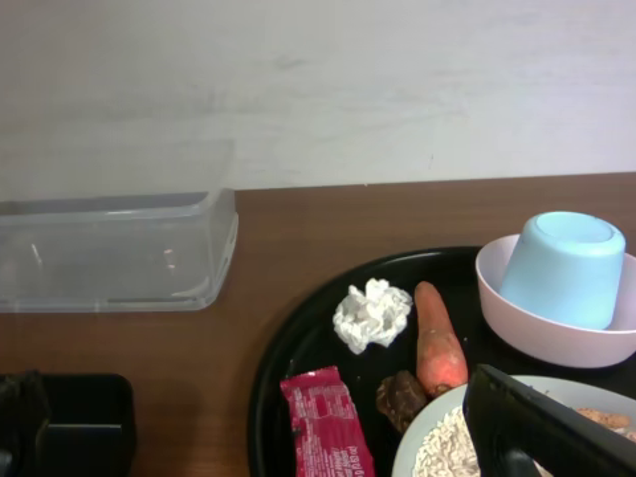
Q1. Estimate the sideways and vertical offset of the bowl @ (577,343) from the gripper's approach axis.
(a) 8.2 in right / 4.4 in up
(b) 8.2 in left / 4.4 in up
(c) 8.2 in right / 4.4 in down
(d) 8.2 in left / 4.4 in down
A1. c

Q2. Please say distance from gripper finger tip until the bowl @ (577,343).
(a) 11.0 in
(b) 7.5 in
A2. a

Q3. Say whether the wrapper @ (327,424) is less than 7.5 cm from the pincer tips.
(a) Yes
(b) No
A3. b

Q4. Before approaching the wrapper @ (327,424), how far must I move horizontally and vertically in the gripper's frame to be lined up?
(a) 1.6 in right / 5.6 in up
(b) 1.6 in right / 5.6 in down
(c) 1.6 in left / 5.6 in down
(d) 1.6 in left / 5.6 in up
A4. b

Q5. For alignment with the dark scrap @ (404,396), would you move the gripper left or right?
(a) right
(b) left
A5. a

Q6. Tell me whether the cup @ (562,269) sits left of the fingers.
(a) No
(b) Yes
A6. a

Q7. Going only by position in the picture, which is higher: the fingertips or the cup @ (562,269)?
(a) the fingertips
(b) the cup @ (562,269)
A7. b

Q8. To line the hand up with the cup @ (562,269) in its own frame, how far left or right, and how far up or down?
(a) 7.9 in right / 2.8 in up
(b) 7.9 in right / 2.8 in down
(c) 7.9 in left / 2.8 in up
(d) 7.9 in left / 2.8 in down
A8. b

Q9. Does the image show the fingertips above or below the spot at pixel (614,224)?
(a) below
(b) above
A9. a

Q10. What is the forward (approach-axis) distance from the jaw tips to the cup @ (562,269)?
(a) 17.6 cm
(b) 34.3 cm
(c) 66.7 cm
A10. a

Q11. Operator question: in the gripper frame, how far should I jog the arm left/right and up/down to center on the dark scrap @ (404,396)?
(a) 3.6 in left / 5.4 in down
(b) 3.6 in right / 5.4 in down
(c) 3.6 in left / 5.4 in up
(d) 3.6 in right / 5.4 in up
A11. b

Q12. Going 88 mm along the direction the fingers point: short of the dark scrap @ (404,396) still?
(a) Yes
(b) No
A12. a

